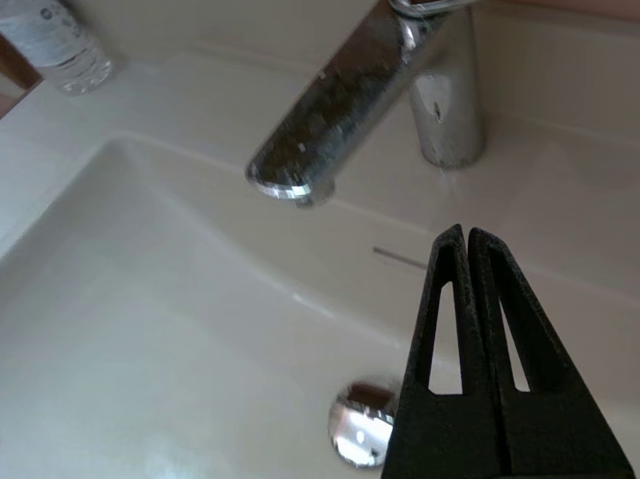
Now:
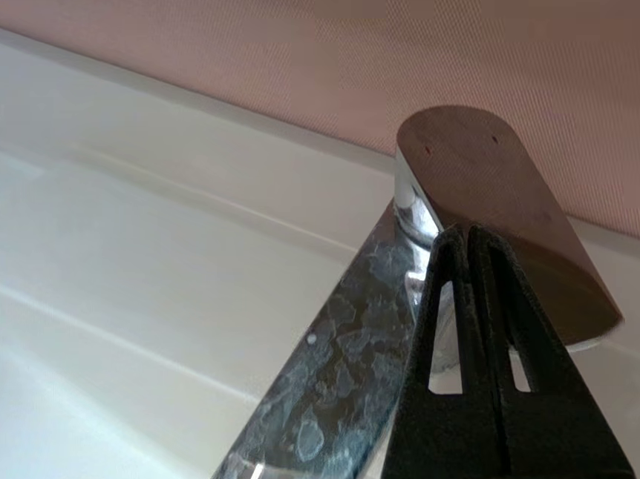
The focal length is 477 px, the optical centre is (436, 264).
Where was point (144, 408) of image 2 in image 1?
[255, 232]
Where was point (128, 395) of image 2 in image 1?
[244, 221]
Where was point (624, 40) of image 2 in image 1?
out of view
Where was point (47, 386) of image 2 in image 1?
[194, 227]
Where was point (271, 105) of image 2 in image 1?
out of view
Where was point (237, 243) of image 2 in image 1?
hidden
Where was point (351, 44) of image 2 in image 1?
out of view
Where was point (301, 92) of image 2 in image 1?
out of view
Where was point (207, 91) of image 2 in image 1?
out of view
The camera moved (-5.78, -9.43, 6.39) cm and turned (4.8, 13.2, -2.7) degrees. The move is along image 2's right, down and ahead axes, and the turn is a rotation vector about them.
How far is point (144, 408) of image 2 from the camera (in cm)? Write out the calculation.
Same point in image 1: (255, 232)
Lens distortion: small
Corrected for the turn = (255, 232) rotated by (-4.8, -13.2, 2.7) degrees = (116, 258)
Parallax in y = 258 − 408 = -150 px
Pixels from centre = 258 − 264 = -6 px
Depth = (focal length × move down − pixels from centre × move ahead) / parallax = (477 × (-9.43) − (-6) × 6.39) / (-150) = (-4498.11 − (-38.34)) / (-150) = -4459.77 / (-150) = 29.7 cm
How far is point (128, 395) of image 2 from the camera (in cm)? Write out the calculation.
Same point in image 1: (244, 221)
Lens distortion: small
Corrected for the turn = (244, 221) rotated by (-4.8, -13.2, 2.7) degrees = (104, 245)
Parallax in y = 245 − 395 = -150 px
Pixels from centre = 245 − 264 = -19 px
Depth = (focal length × move down − pixels from centre × move ahead) / parallax = (477 × (-9.43) − (-19) × 6.39) / (-150) = (-4498.11 − (-121.41)) / (-150) = -4376.7 / (-150) = 29.2 cm
